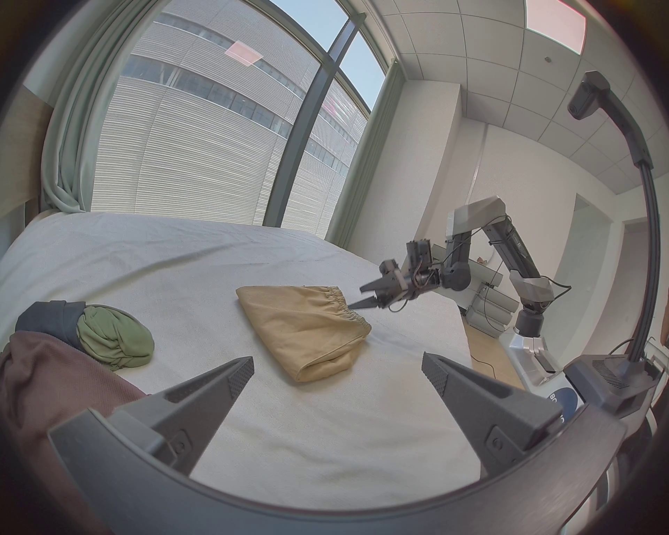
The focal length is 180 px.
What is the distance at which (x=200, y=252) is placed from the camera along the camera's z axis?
1.695 ft

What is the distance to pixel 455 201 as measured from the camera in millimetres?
2291

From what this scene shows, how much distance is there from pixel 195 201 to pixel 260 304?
1108mm

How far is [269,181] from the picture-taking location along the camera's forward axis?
4.528ft

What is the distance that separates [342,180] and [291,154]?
81.9 cm

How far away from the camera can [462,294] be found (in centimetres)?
232.3

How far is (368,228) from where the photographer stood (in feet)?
7.28

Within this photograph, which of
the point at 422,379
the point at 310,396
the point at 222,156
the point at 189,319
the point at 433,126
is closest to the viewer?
the point at 310,396

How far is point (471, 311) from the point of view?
2.11m

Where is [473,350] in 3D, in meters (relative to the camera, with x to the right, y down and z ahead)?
(1.432, 0.853, 1.459)

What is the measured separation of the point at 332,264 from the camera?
0.94m

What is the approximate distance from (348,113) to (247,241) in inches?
73.58

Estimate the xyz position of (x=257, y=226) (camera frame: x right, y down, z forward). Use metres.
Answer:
(-0.557, -0.301, 1.241)

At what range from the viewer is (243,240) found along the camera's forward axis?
0.81 meters

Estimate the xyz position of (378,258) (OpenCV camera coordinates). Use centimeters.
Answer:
(54.6, -11.6, 217.0)

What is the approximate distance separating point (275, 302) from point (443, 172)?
2.62 metres

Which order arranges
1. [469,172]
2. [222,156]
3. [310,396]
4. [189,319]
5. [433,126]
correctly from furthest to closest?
1. [469,172]
2. [433,126]
3. [222,156]
4. [189,319]
5. [310,396]

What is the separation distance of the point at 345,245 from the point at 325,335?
6.562 ft

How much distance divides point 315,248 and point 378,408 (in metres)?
1.02

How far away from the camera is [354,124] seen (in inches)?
69.15

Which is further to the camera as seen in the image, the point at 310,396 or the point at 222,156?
the point at 222,156

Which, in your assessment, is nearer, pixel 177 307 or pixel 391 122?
pixel 177 307

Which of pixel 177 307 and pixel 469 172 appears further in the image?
pixel 469 172
